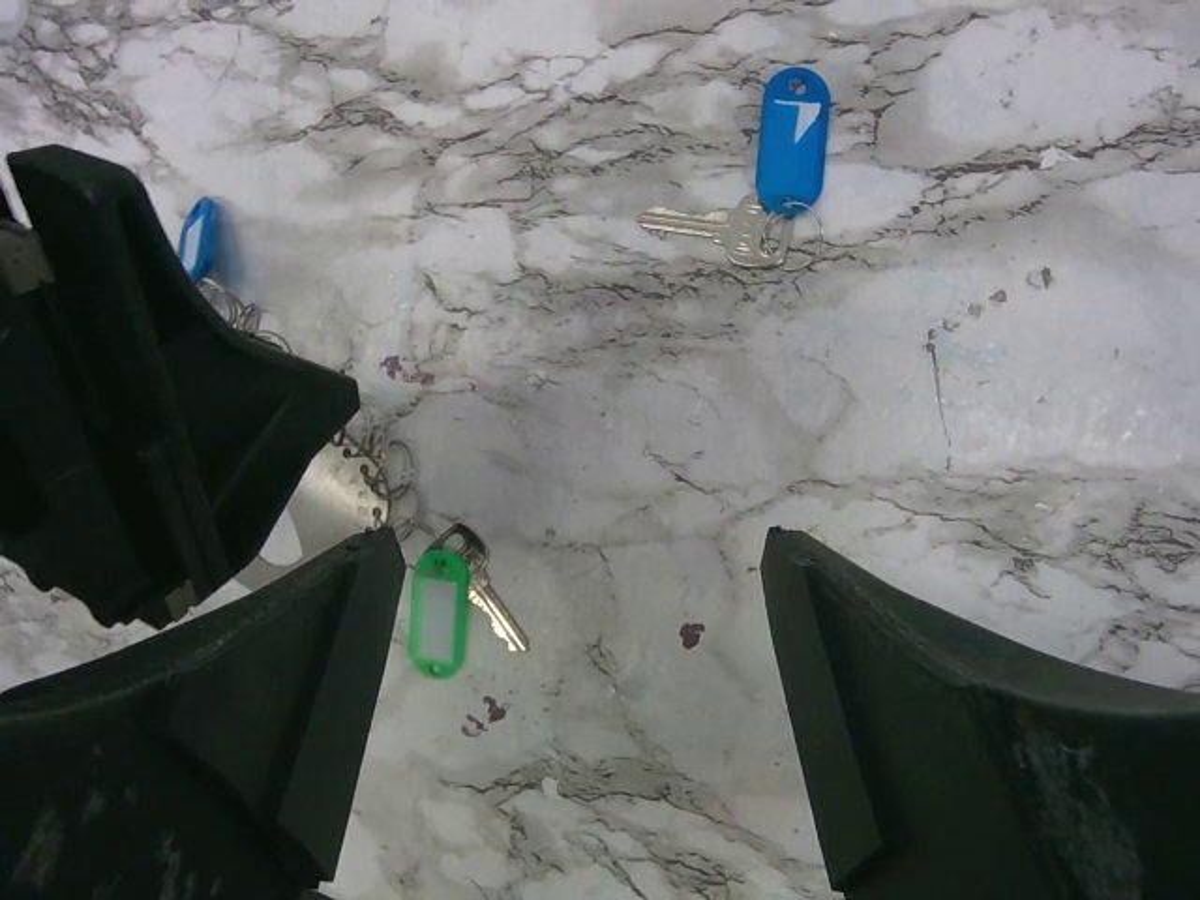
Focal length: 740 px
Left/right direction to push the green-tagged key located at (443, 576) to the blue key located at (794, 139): right.
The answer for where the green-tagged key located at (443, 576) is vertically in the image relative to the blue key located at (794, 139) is down.
